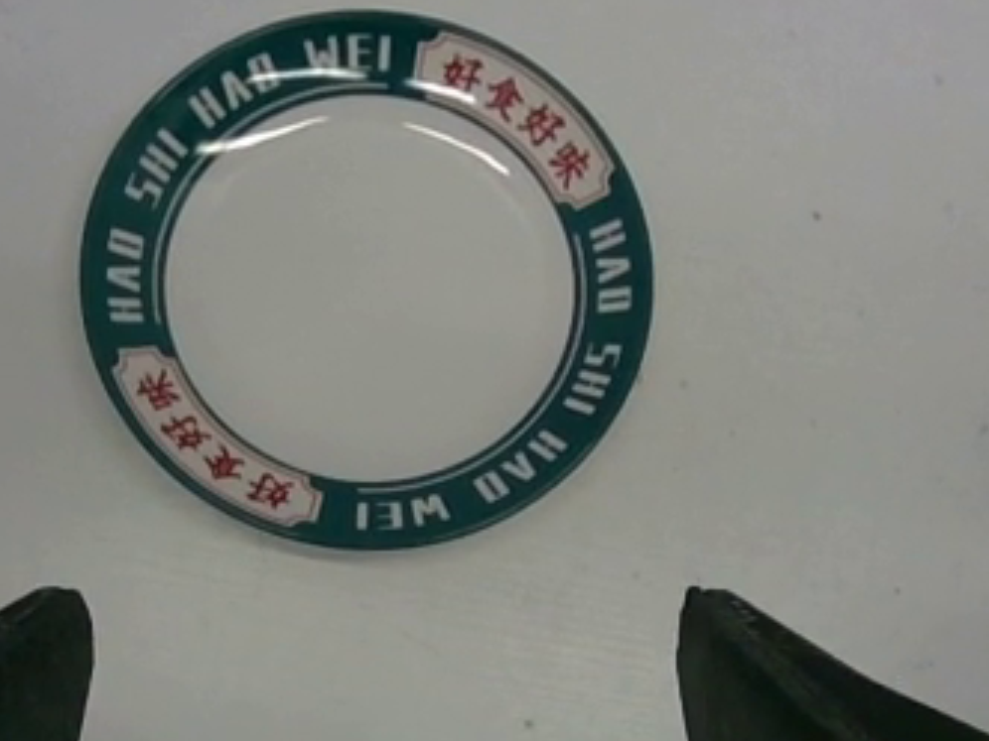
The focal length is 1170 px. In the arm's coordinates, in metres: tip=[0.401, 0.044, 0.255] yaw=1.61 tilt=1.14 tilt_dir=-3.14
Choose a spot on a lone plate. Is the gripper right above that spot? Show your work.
Lone plate: at (364, 278)
Going straight down, the gripper lands at: (360, 719)
Gap right in the image ~ 0.001 m
Gap up in the image ~ 0.153 m
Image right, in the arm's axes = (cos(yaw), sin(yaw)) = (cos(1.61), sin(1.61)) = (-0.039, 0.999)
Image up, in the arm's axes = (-sin(yaw), cos(yaw)) = (-0.999, -0.039)
Move = gap right * image right + gap up * image up = 0.001 * (-0.039, 0.999) + 0.153 * (-0.999, -0.039) = (-0.153, -0.005) m
Target = tip + move = (0.401, 0.044) + (-0.153, -0.005) = (0.248, 0.039) m
Distance to move = sqrt((-0.153)**2 + (-0.005)**2) = 0.153 m
Lined up (within 0.02 m)? 0.153 >= 0.02, so no
